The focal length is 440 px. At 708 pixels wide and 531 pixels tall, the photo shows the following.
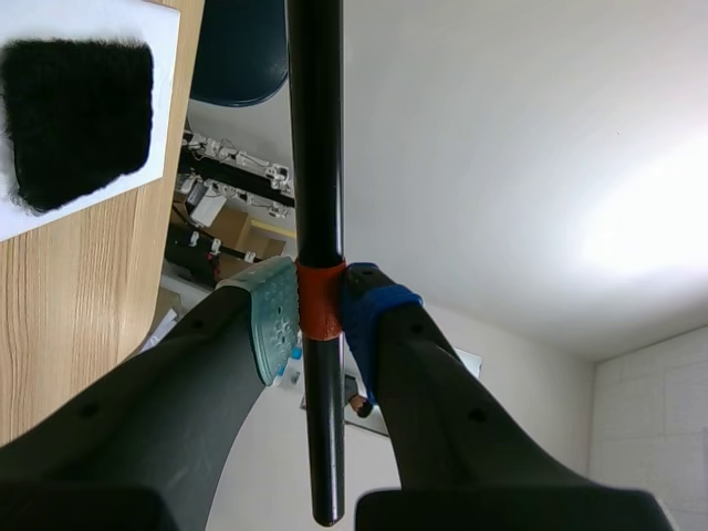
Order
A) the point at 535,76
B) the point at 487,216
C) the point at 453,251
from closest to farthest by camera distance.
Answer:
the point at 535,76
the point at 487,216
the point at 453,251

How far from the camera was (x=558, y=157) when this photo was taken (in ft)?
4.483

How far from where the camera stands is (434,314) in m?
2.523

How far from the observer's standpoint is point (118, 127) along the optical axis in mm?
232

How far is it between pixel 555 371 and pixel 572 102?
1.763m

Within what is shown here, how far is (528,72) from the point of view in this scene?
1165 mm

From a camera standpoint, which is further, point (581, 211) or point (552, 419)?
point (552, 419)

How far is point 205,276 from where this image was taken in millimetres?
2247

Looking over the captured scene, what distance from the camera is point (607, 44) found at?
104.4 centimetres

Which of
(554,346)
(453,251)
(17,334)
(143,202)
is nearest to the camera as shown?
(17,334)

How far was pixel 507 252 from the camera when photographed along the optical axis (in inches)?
73.82

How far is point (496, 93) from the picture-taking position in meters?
1.249

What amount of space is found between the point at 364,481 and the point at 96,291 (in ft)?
6.621

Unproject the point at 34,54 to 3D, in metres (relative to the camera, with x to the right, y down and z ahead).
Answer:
(-0.134, -0.086, 0.175)

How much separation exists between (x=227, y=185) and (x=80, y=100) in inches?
67.32

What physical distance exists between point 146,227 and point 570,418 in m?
2.538

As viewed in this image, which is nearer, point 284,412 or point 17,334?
point 17,334

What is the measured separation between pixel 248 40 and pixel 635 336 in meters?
2.312

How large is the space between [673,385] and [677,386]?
0.028 m

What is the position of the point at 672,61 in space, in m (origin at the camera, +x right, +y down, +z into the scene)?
(0.752, -0.487, 1.030)

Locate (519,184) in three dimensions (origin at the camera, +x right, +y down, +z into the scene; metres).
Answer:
(0.557, -0.276, 1.516)

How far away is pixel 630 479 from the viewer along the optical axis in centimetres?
200.8

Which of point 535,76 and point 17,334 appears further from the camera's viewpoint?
point 535,76
